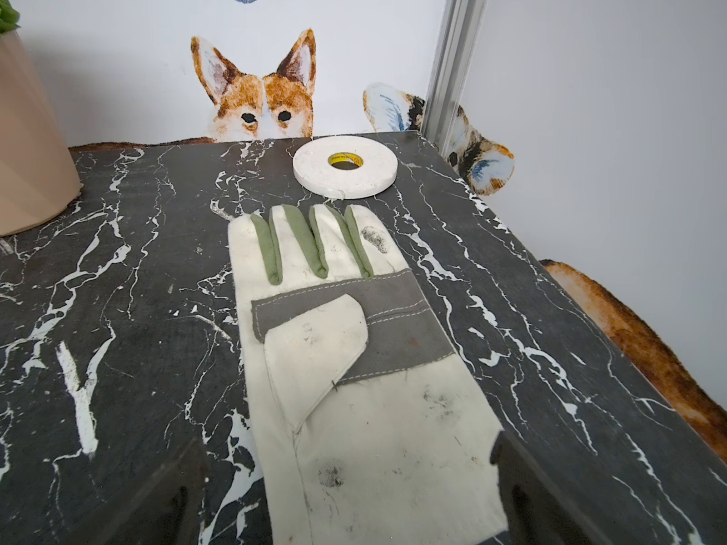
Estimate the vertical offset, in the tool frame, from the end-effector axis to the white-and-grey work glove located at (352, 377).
down by 4.6 cm
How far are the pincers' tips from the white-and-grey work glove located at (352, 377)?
9.1 cm
